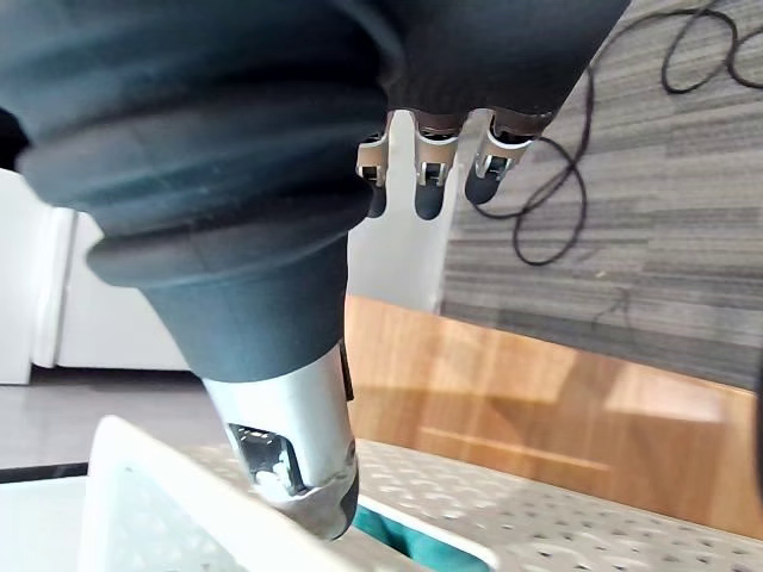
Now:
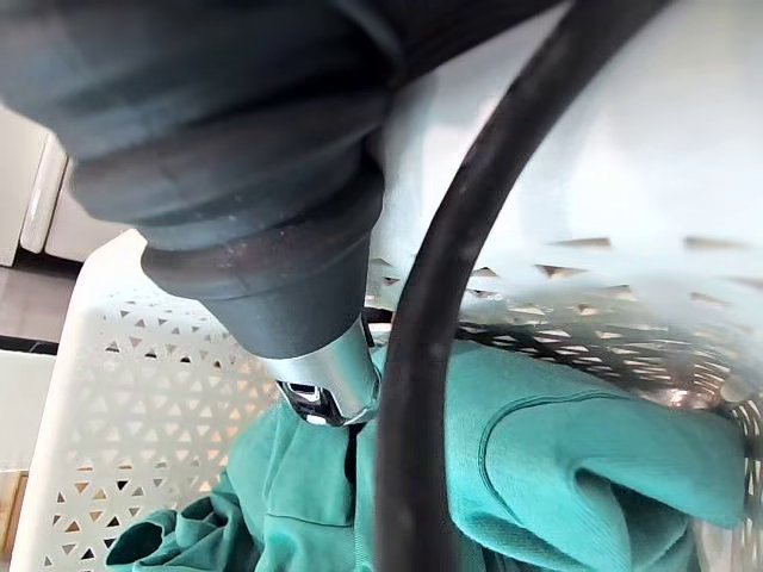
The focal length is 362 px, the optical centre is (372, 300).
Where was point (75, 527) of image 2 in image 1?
out of view
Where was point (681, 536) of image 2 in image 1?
out of view
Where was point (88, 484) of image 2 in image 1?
out of view
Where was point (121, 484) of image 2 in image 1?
out of view
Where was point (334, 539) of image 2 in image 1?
out of view
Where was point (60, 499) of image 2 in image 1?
out of view
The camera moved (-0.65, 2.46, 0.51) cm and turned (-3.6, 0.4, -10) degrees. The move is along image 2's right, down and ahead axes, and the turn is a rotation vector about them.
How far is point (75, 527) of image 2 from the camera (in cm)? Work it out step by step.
Same point in image 1: out of view, so can't triangulate
Depth: about 15.7 cm
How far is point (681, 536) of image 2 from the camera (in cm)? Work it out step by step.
Same point in image 1: out of view, so can't triangulate
Depth: about 10.0 cm
